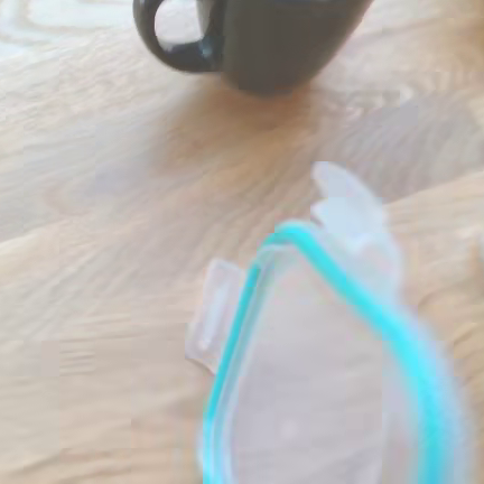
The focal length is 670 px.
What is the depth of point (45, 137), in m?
0.347
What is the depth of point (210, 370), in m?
0.306
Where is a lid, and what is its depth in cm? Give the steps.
Position in the image: (333, 389)
Opposite edges: (188, 347), (415, 320)
Apparent size = √((415 - 188)² + (347 - 320)²) = 229 px
Actual size ≈ 10.8 cm
Distance from the camera = focal length × actual size / apparent size = 670 × 10.8 / 229 = 31.6 cm
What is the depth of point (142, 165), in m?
0.344
